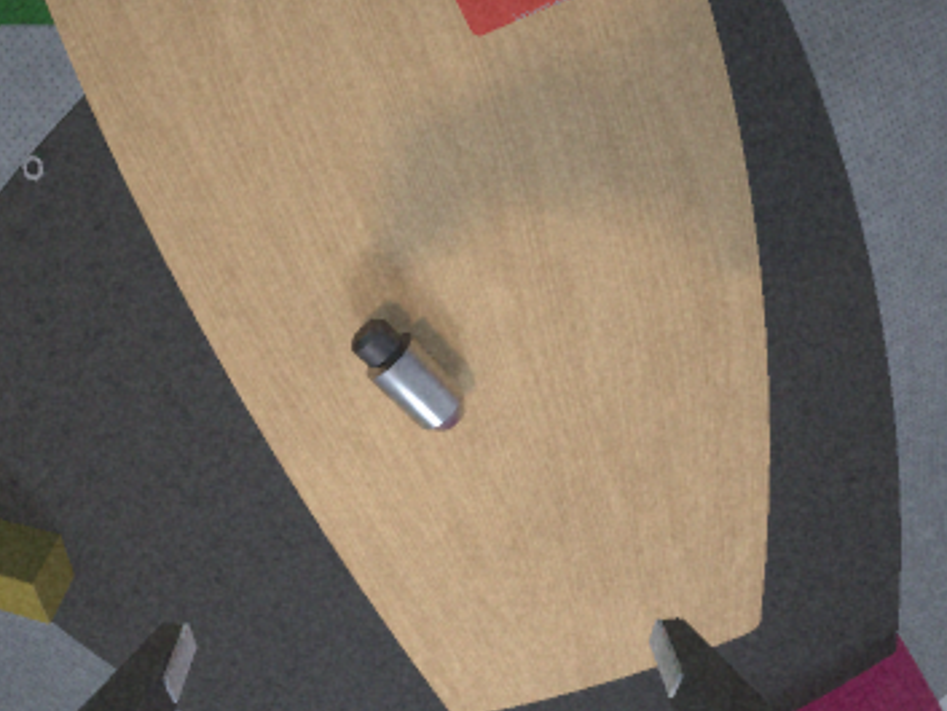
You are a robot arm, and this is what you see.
[request] Camera frame question: should the TCP go up or down to point at the nut?
[reply] Up.
[request] Across and up/down, how far is the plug from where the TCP is pointing? No need to be exact.
[reply] 0 centimeters left, 1 centimeter up.
[request] Which lies nearer to the arm's fingertips, pixel (545, 452) or the block?
[reply] Pixel (545, 452).
[request] What direction, left or right, puts the gripper in line with pixel (119, 9)?
[reply] Left.
